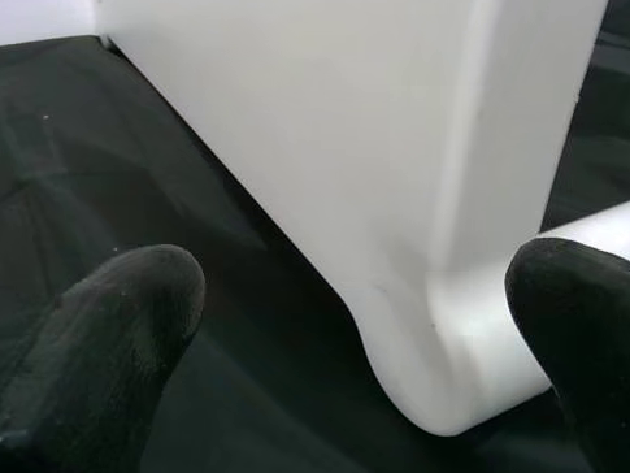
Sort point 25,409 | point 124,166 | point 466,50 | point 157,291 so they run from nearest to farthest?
point 25,409, point 157,291, point 466,50, point 124,166

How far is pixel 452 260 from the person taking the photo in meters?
0.14

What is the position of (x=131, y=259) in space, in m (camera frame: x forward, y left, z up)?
(0.084, 0.029, -0.004)

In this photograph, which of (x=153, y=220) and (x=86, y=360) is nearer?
(x=86, y=360)

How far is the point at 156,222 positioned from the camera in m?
0.25

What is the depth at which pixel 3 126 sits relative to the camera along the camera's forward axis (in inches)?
13.24

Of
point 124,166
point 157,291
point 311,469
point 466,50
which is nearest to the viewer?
point 157,291

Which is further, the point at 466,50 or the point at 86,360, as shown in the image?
the point at 466,50

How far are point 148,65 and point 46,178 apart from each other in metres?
0.14

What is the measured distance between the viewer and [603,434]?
7.4 centimetres

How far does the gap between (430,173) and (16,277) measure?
18.7 centimetres

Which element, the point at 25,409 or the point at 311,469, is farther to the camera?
the point at 311,469

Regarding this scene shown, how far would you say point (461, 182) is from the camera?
130mm

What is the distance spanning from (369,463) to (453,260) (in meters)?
0.07

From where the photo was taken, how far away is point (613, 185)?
25.9cm

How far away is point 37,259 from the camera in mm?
233

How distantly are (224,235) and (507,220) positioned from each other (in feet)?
0.47

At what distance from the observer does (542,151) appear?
0.431 feet

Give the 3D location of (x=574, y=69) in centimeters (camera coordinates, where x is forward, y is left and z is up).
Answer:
(12.1, -6.0, 3.9)

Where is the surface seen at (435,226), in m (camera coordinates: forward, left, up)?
(0.138, -0.031, 0.002)

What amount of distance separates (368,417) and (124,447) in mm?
121

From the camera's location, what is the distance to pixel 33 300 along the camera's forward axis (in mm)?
214
